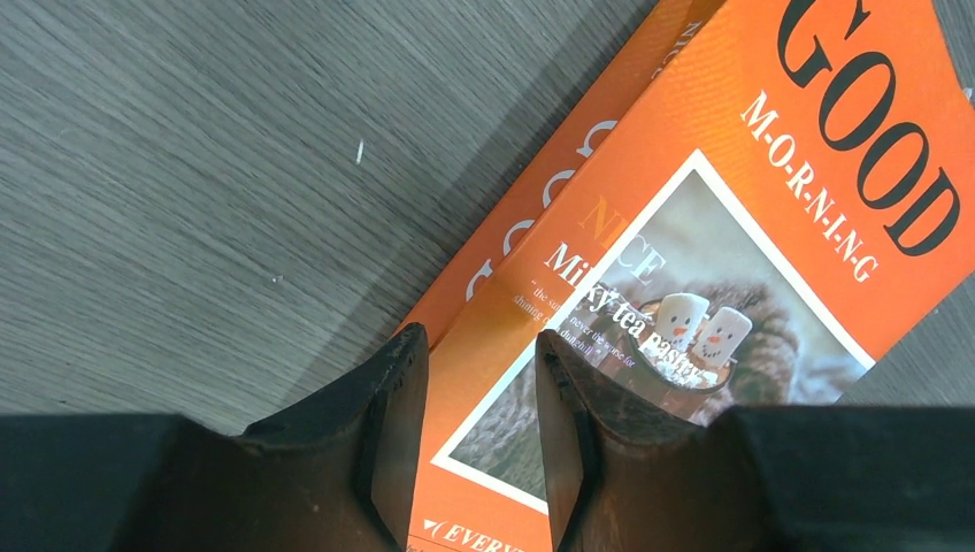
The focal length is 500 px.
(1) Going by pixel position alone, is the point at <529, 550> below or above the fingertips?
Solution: below
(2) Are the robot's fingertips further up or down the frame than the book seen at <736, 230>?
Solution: down
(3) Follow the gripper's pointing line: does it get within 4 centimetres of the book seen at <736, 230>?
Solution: no
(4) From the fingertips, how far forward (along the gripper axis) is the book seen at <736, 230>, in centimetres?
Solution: 4.1
